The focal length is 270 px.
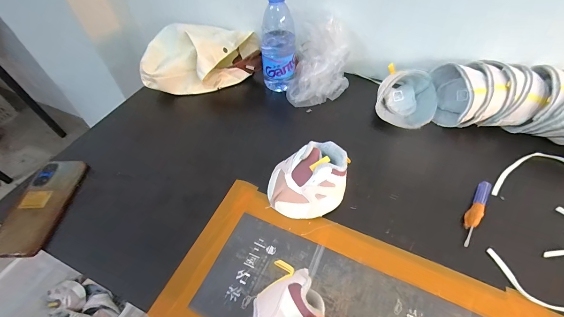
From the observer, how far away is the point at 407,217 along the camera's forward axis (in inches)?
15.65

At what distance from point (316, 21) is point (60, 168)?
0.559m

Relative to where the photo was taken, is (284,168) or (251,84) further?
(251,84)

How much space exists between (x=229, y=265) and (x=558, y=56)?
675 mm

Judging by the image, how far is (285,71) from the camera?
1.857 ft

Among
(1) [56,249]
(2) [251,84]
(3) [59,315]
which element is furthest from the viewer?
(3) [59,315]

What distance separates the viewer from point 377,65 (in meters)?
0.611

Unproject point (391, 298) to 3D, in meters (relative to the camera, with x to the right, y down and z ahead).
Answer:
(0.136, 0.173, 0.330)

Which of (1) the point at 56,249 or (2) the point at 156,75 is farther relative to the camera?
(2) the point at 156,75

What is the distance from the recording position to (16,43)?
3.980 ft

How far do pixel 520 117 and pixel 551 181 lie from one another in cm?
11.7

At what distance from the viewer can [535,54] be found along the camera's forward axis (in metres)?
0.500

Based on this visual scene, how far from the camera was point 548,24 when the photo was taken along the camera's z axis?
480mm

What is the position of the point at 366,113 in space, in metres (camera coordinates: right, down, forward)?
(0.178, -0.095, 0.562)

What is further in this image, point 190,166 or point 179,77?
point 179,77

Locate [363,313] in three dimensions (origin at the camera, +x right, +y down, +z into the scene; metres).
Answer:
(0.099, 0.188, 0.321)

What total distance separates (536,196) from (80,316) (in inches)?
49.25

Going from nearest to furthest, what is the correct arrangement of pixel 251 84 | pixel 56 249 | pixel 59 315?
pixel 56 249, pixel 251 84, pixel 59 315

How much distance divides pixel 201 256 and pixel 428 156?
1.427 ft

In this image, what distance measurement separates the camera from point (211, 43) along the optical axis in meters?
0.587

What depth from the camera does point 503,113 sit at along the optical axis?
475 mm

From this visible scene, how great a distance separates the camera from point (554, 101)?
0.436 m

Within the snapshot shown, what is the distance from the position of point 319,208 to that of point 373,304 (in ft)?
0.449
